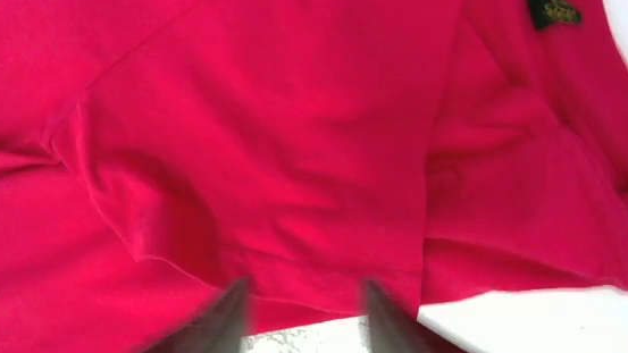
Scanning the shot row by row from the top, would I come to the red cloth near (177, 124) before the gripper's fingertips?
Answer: Yep.
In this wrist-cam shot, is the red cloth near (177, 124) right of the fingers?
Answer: Nope.
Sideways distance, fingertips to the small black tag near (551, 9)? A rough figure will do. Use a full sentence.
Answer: Seen from the wrist camera, the small black tag near (551, 9) is offset from the fingertips by 4 in right.
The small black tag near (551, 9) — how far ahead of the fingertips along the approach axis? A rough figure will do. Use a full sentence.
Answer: Moving straight along its axis, the tool tip reaches the level of the small black tag near (551, 9) after 3 in.
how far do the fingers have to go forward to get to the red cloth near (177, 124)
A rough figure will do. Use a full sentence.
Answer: The gripper's remaining advance to be level with the red cloth near (177, 124) is 3 in.
